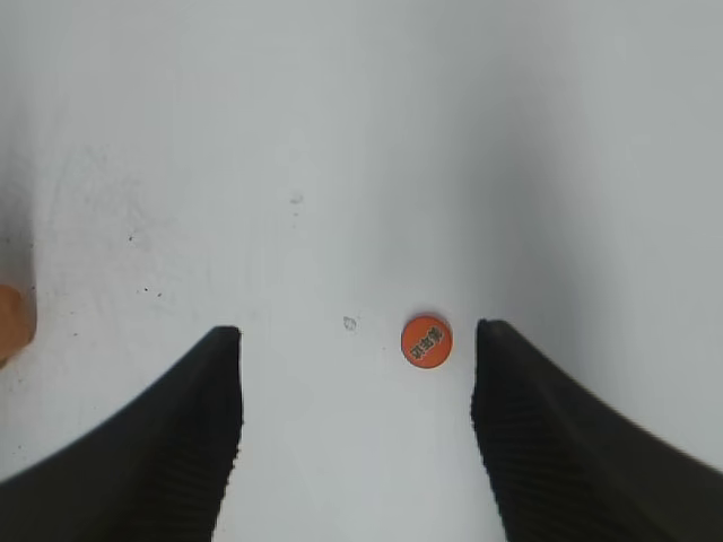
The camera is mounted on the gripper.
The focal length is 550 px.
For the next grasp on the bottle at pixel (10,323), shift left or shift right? Left
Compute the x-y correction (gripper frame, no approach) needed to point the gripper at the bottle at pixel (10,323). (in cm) Left 21.2 centimeters / down 11.1 centimeters
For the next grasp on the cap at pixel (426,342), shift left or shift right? Right
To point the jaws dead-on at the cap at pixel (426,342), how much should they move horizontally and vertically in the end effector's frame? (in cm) Right 4.1 centimeters / down 10.3 centimeters
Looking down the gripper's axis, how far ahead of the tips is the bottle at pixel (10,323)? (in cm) 20.3 centimeters
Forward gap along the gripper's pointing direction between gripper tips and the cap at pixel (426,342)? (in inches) 6.3 inches
